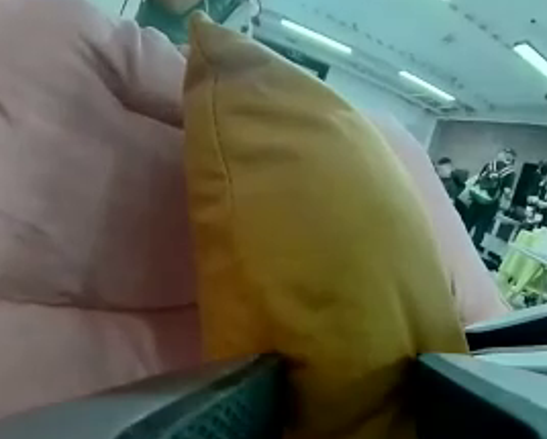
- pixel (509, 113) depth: 420.0 cm
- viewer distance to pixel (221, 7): 115.6 cm
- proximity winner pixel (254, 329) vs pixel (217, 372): pixel (217, 372)
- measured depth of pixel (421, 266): 9.8 cm
